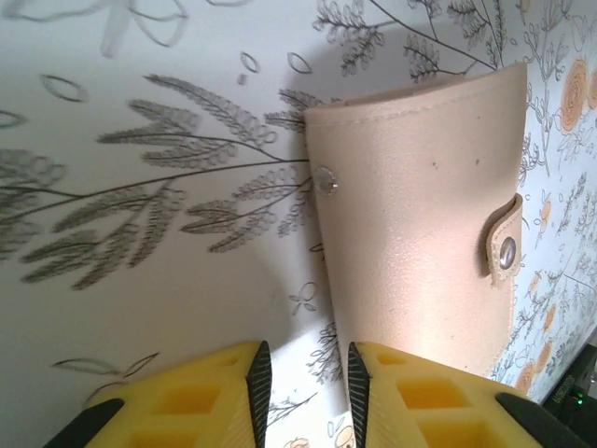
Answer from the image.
Operator: Depth to the card holder at (421, 214), please. Report lengths in inches. Format: JSON
Robot: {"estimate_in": 3.3}
Operator: Camera distance of the point at (149, 292), in inches? Format: JSON
Robot: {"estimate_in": 2.8}
Operator: Please determine how far apart the point at (132, 168) and the card holder at (421, 214) are. Report lengths in inches. Format: JSON
Robot: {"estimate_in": 2.4}
Operator: What distance separates the point at (453, 199) from the camera, in inches? Format: JSON
Robot: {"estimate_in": 3.5}
Operator: What distance separates the point at (534, 263) from the camera, in inches? Format: JSON
Robot: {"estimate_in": 8.7}
Operator: I wonder if the point at (338, 397) is further away from the camera than the point at (196, 54). Format: JSON
Robot: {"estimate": true}
Operator: Along the viewing direction, how far away is the point at (132, 168), in inches? Format: JSON
Robot: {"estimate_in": 2.6}
